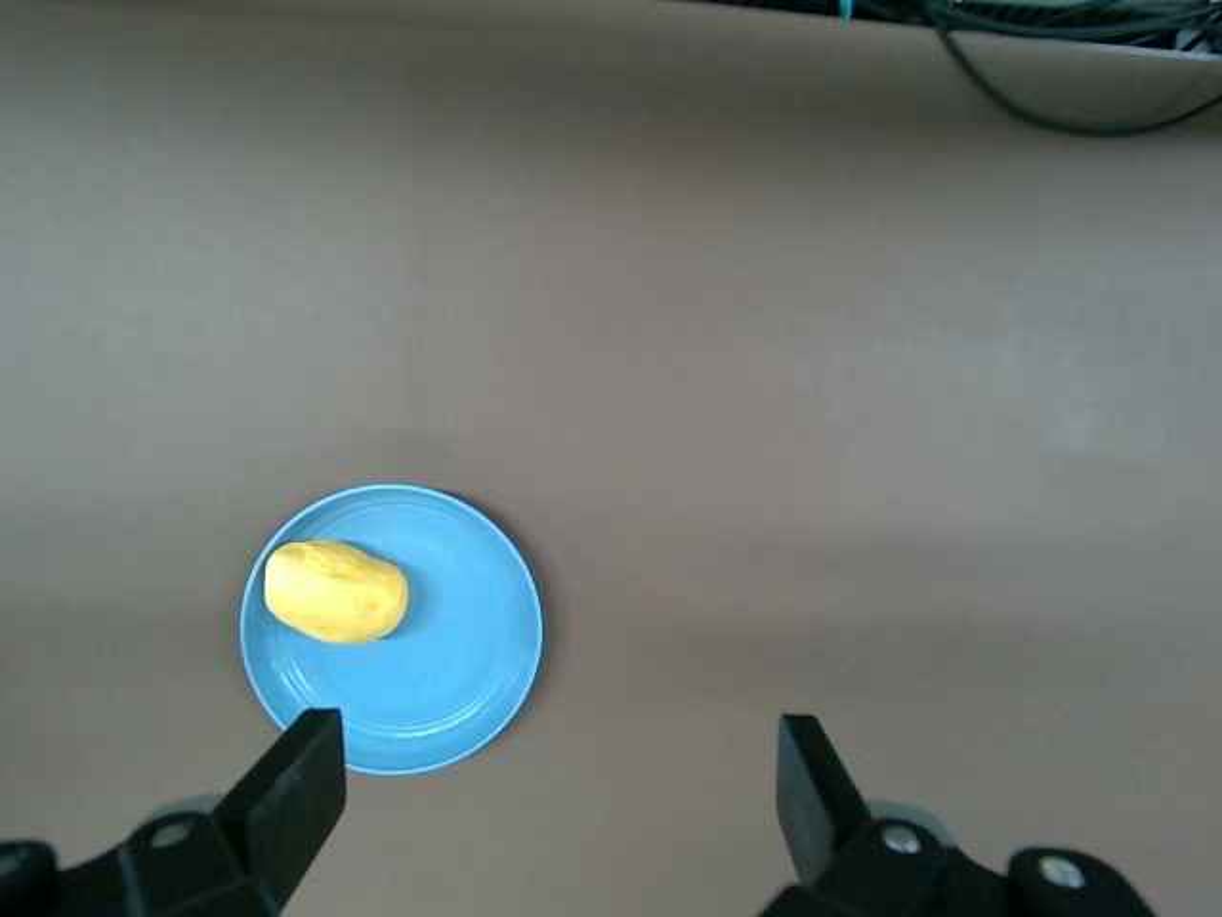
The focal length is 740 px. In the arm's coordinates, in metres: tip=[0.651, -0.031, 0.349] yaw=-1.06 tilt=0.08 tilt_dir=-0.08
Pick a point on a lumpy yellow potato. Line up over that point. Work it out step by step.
Lumpy yellow potato: pixel (329, 591)
Going straight down, the gripper lands at: (572, 523)
Offset right in the picture ~ -0.151 m
Offset up in the picture ~ -0.034 m
Picture right, in the arm's axes = (cos(yaw), sin(yaw)) = (cos(-1.06), sin(-1.06)) = (0.489, -0.872)
Picture up, in the arm's axes = (-sin(yaw), cos(yaw)) = (0.872, 0.489)
Move = offset right * picture right + offset up * picture up = -0.151 * (0.489, -0.872) + (-0.034) * (0.872, 0.489) = (-0.103, 0.115) m
Goal = tip + move = (0.651, -0.031) + (-0.103, 0.115) = (0.548, 0.084) m
Distance to move = sqrt((-0.103)**2 + 0.115**2) = 0.154 m
Lined up before moving (within 0.02 m)? 0.154 >= 0.02, so no
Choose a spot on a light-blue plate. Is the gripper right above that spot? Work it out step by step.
Light-blue plate: pixel (426, 692)
Going straight down, the gripper lands at: (572, 523)
Offset right in the picture ~ -0.103 m
Offset up in the picture ~ -0.116 m
Picture right, in the arm's axes = (cos(yaw), sin(yaw)) = (cos(-1.06), sin(-1.06)) = (0.489, -0.872)
Picture up, in the arm's axes = (-sin(yaw), cos(yaw)) = (0.872, 0.489)
Move = offset right * picture right + offset up * picture up = -0.103 * (0.489, -0.872) + (-0.116) * (0.872, 0.489) = (-0.152, 0.033) m
Goal = tip + move = (0.651, -0.031) + (-0.152, 0.033) = (0.499, 0.002) m
Distance to move = sqrt((-0.152)**2 + 0.033**2) = 0.156 m
Lined up (within 0.02 m)? 0.156 >= 0.02, so no
